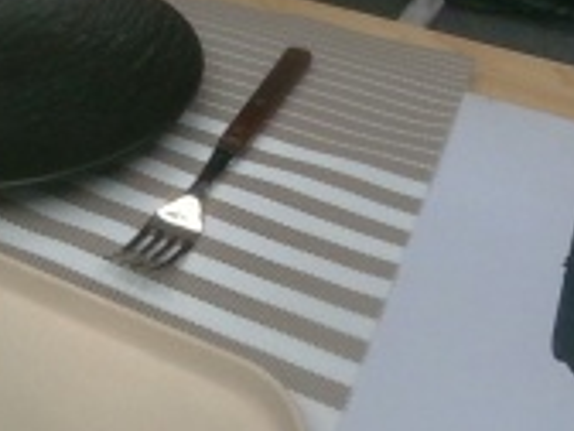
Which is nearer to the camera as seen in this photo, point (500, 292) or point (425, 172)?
point (500, 292)

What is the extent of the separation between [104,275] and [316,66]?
197 mm

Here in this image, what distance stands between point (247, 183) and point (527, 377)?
0.143 m

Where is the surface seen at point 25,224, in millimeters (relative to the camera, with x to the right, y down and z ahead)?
(-115, 4, 315)

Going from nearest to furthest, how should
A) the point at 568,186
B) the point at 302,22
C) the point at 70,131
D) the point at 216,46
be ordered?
the point at 70,131 → the point at 568,186 → the point at 216,46 → the point at 302,22

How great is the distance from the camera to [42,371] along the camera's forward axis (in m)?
0.260

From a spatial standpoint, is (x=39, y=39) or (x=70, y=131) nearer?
(x=70, y=131)

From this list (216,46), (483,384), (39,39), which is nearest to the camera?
(483,384)

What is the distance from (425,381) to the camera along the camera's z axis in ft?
0.932

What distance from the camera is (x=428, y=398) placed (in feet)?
0.914

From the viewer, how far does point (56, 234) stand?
12.31 inches

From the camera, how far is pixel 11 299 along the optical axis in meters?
0.281

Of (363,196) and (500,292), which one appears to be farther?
(363,196)

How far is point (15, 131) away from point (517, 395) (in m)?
0.247

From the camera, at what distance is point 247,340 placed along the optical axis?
286 millimetres

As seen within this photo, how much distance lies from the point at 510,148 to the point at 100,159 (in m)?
0.209

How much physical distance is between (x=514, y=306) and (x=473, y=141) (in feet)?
0.358

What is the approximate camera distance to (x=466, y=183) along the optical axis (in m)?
0.371

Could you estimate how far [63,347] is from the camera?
0.269 m

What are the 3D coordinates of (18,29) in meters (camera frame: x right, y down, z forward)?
(-0.157, -0.109, 0.415)

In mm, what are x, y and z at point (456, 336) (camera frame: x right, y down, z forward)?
(64, 47, 301)

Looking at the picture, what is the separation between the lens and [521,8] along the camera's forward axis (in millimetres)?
1907

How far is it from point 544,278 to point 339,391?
0.362 feet
